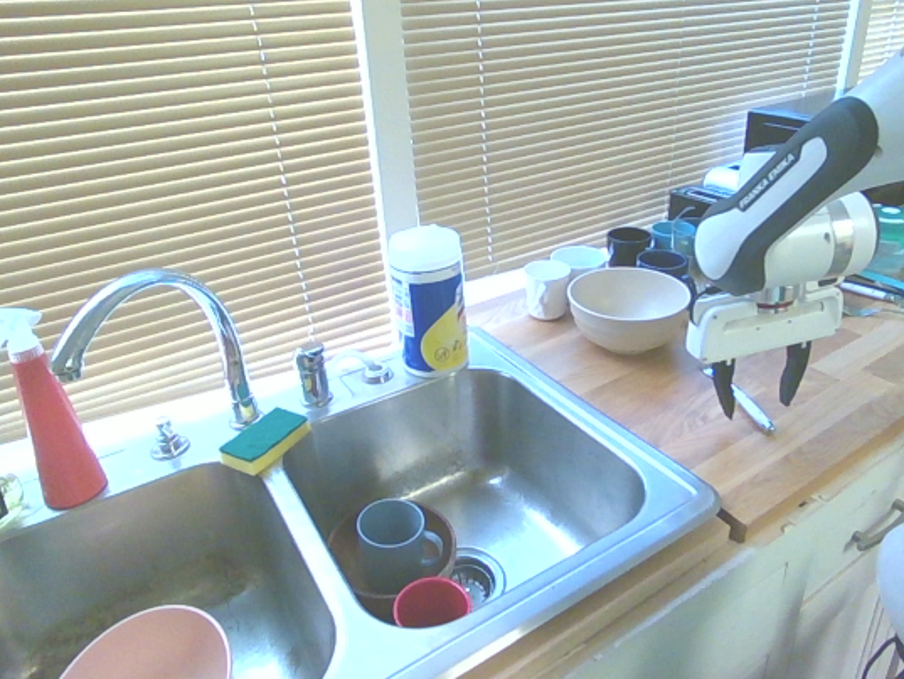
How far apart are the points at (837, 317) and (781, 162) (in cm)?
35.3
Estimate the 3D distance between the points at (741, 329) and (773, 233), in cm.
24.0
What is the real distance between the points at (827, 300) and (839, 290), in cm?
1.8
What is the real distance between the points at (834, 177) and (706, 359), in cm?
33.5
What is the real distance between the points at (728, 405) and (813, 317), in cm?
15.0
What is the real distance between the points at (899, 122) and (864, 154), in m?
0.030
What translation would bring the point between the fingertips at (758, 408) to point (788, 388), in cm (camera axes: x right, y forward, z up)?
3.6, -0.7, 2.8
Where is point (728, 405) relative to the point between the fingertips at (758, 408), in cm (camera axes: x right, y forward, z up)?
-5.1, -2.7, 1.0
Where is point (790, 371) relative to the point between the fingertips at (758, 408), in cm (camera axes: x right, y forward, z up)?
3.4, -1.7, 5.1
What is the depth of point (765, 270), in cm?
64.1
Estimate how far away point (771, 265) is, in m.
0.638
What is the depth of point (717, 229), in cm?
65.2
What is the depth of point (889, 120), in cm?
48.4
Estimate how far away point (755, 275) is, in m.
0.642
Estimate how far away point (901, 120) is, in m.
0.479
